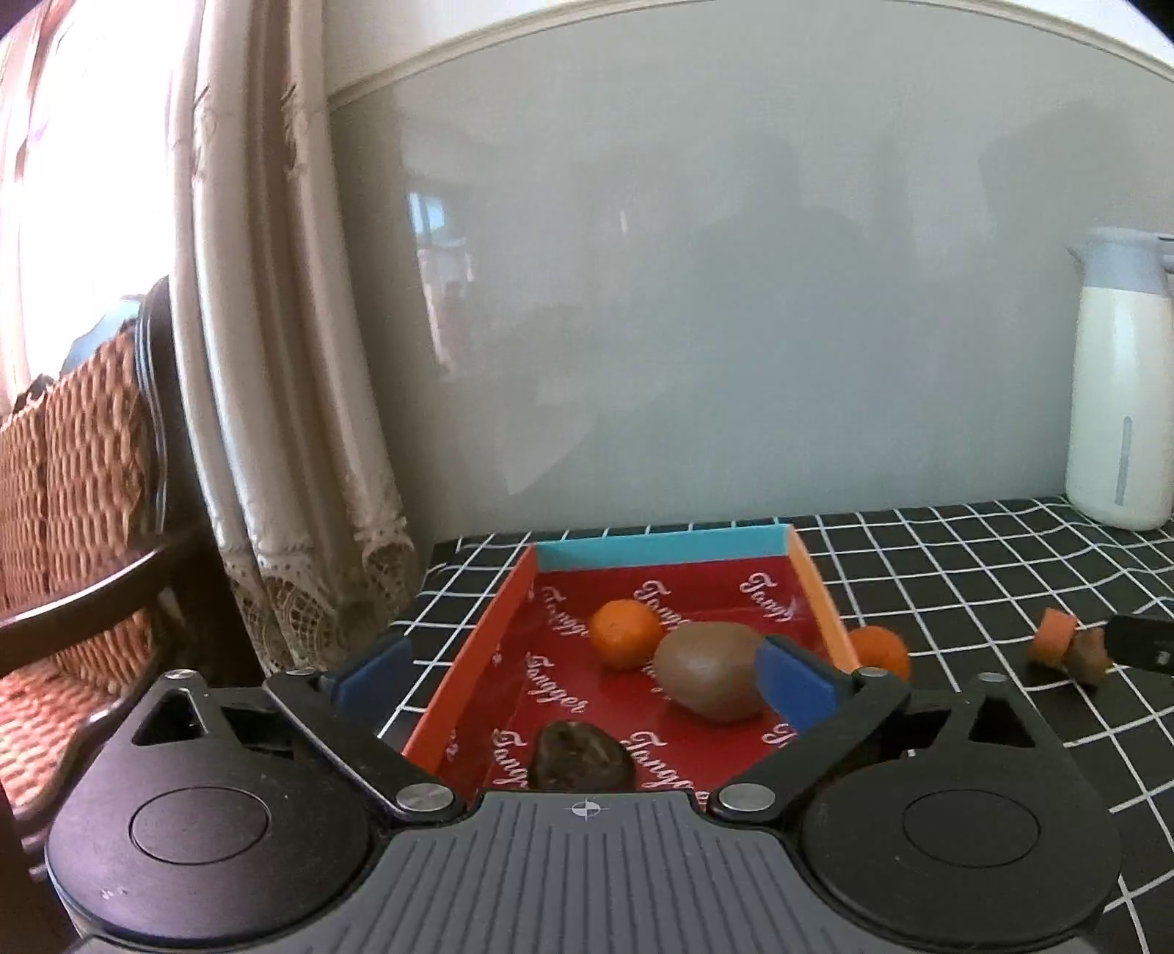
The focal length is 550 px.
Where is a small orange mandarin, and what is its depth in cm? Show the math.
Pixel: (626, 633)
Edge pixels: (607, 602), (645, 665)
Apparent size = sqrt((645 - 607)^2 + (665 - 602)^2) = 74 px
True size: about 4.1 cm
Depth = focal length * true size / apparent size = 550 * 4.1 / 74 = 30.5 cm
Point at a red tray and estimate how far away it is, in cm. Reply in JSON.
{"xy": [665, 547], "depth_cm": 34.6}
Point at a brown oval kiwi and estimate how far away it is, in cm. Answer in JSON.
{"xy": [709, 679], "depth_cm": 23.5}
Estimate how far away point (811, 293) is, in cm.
44.5
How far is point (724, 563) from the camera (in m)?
0.340
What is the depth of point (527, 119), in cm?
45.0
